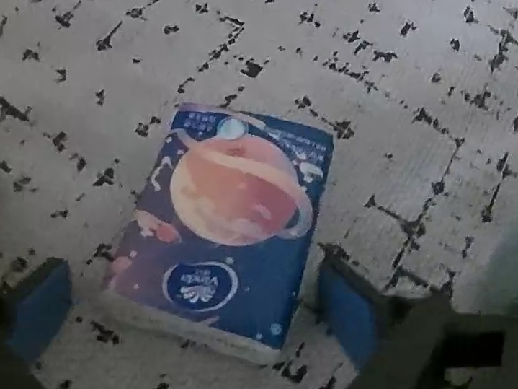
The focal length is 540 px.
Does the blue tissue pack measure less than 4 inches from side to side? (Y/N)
Y
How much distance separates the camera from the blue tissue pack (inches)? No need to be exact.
5 inches
